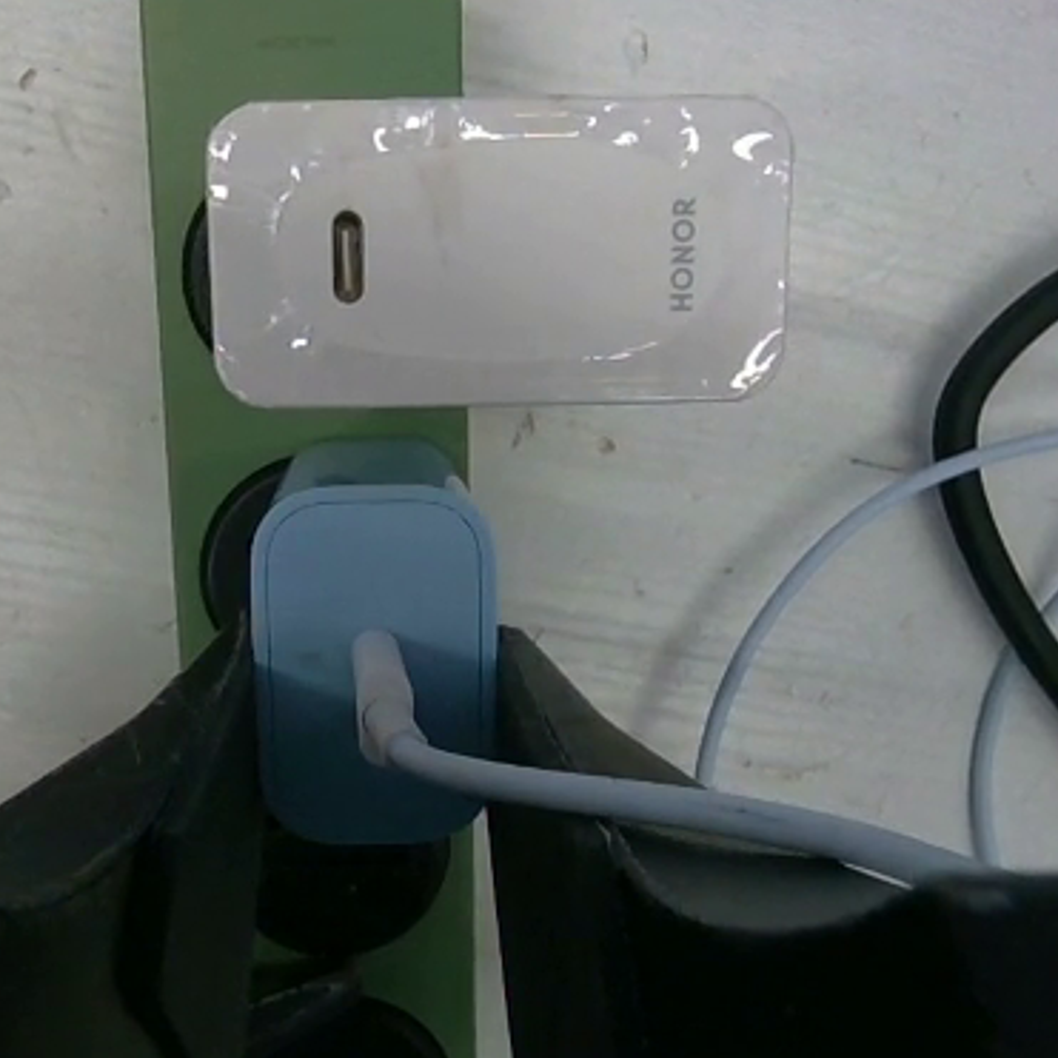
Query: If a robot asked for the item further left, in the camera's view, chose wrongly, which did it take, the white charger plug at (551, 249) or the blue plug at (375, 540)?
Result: The white charger plug.
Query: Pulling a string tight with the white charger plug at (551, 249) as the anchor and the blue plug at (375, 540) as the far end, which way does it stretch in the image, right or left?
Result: Left.
